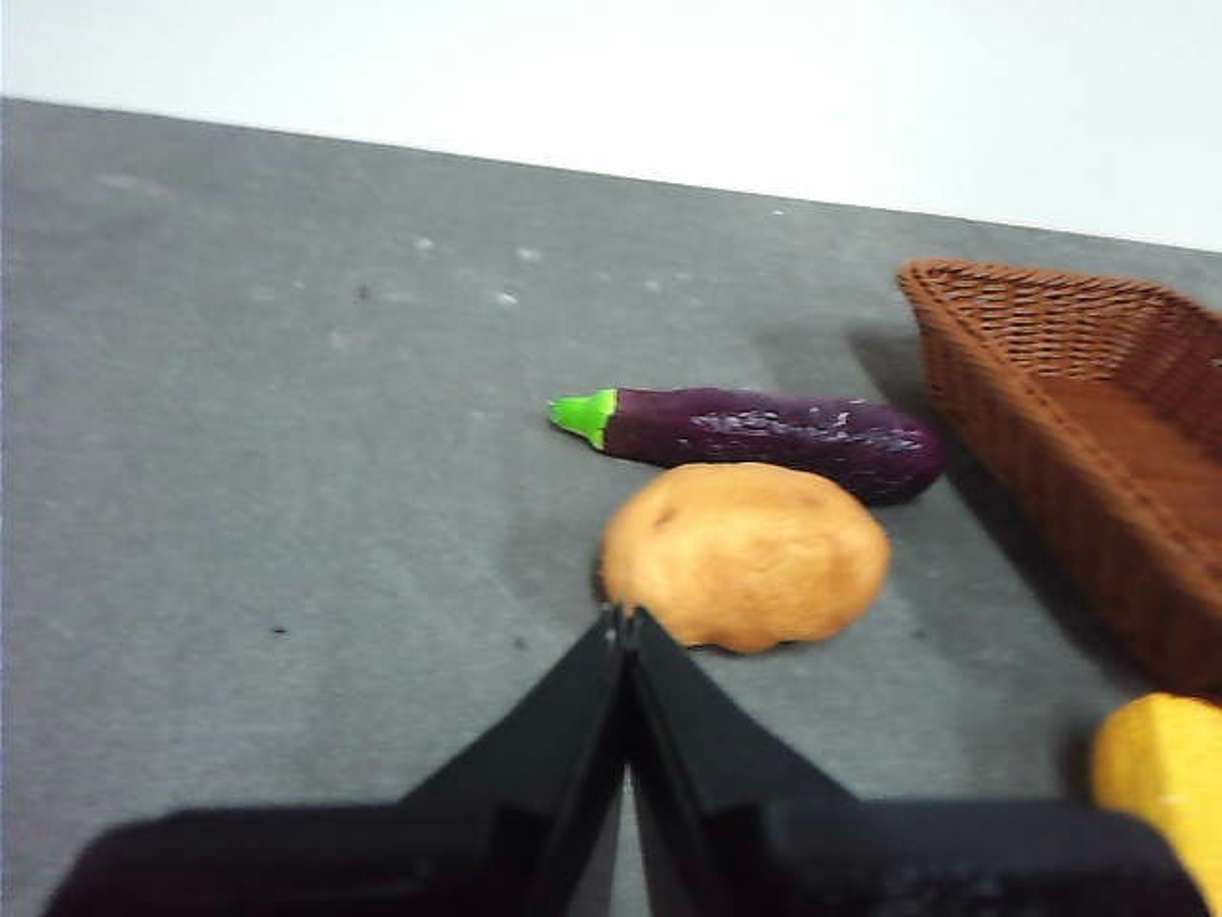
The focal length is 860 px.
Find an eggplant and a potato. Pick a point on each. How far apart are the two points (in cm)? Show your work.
Eggplant: at (766, 426), depth ~ 36.4 cm
Potato: at (745, 554), depth ~ 26.5 cm
Difference across the image ~ 4.9 cm
Depth difference = 36.4 - 26.5 = 9.9 cm
Total distance = sqrt(difference across the image**2 + depth difference**2) = sqrt(4.9**2 + 9.9**2) = 11.0 cm
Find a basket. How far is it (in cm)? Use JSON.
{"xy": [1089, 461], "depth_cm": 32.0}
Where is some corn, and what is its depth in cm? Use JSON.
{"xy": [1167, 776], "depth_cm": 23.4}
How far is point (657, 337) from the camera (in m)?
0.487
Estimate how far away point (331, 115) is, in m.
0.665
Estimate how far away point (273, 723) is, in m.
0.241
